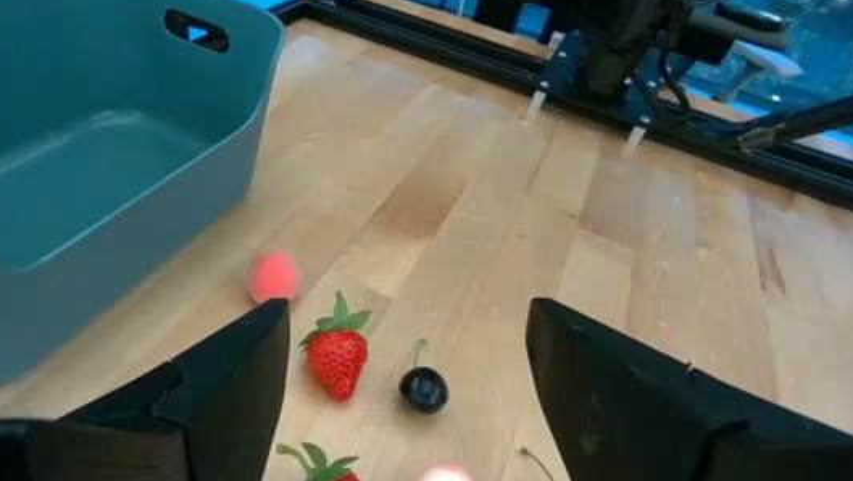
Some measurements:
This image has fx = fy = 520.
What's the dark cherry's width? Approx. 2.4 centimetres
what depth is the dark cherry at Approx. 26.6 centimetres
